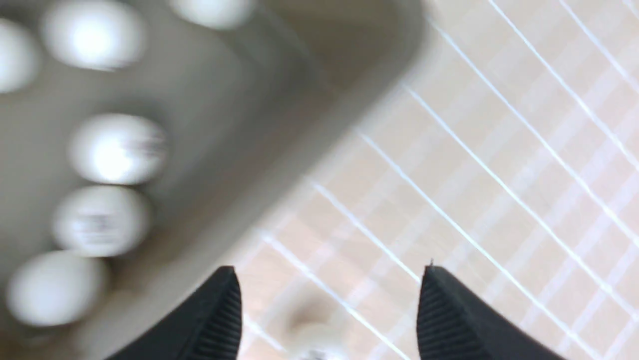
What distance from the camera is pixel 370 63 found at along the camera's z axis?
0.861 ft

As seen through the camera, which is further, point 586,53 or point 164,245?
point 586,53

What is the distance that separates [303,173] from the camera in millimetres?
222

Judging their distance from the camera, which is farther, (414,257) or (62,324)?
(414,257)

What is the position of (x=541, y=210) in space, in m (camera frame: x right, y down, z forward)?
(0.171, 0.020, 0.352)

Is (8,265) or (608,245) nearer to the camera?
(8,265)

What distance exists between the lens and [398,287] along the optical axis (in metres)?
0.32

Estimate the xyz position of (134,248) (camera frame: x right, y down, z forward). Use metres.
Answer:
(-0.116, 0.039, 0.280)

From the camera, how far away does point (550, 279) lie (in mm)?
351

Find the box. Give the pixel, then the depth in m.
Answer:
[259, 100], 0.306 m

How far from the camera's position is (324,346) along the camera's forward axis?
30.7cm

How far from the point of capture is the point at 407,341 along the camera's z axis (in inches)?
12.63

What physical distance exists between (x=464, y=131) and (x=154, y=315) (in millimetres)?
248

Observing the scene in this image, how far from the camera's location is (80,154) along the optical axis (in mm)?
257

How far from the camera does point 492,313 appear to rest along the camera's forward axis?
0.09 m

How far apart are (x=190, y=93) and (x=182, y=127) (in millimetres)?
23

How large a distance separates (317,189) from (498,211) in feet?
0.47

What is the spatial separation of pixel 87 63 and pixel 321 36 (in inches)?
5.53
